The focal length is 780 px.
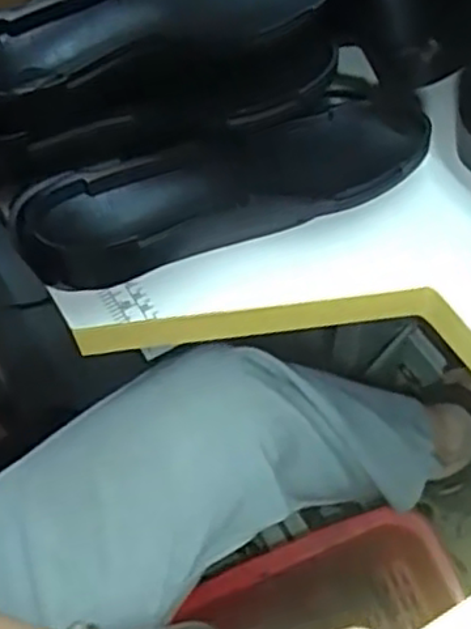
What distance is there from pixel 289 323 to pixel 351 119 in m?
0.15

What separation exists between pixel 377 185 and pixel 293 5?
0.13 meters

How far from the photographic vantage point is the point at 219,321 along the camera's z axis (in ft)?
1.61

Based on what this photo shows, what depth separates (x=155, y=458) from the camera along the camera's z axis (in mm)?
539

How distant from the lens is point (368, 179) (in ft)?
1.58

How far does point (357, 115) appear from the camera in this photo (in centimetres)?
53.0

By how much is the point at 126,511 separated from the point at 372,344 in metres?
0.50

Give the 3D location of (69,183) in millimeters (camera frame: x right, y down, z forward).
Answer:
(-98, -78, 460)

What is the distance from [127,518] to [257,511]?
119mm

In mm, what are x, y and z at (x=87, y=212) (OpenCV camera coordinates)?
(-89, -62, 467)

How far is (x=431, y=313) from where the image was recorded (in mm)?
498

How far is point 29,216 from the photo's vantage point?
1.525 feet

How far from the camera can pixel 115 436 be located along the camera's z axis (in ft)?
1.78

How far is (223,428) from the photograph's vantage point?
557 mm

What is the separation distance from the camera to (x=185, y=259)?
19.73 inches

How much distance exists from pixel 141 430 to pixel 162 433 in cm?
1.5

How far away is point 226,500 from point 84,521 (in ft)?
0.34

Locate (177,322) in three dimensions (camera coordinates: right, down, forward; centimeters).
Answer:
(-3.6, 0.4, 48.7)
